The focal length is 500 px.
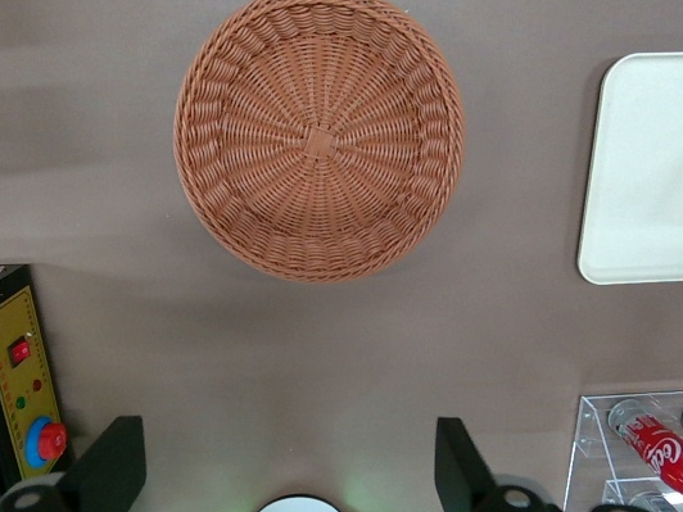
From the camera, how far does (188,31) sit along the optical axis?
20.31 inches

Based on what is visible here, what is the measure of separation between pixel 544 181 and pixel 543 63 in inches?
5.13

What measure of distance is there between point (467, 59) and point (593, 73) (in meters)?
0.142

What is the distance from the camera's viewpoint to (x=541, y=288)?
63.1cm

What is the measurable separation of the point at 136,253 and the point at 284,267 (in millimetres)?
184

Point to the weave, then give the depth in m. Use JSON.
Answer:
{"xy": [319, 130], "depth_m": 0.543}

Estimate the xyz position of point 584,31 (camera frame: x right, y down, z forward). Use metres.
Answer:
(0.260, -0.241, 0.541)

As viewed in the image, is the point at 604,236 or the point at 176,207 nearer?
the point at 176,207

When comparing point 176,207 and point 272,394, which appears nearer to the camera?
point 176,207

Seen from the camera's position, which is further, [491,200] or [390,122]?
[491,200]

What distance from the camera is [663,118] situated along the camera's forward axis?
1.879 feet

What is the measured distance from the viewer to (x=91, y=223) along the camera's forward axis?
57.0 cm

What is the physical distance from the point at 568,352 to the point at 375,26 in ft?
1.558

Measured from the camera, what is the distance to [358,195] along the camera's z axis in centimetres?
56.8

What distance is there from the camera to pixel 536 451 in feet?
2.327

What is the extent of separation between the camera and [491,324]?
0.642 meters

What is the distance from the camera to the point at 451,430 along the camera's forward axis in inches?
5.29

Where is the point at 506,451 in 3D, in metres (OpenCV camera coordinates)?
(0.235, 0.278, 0.706)
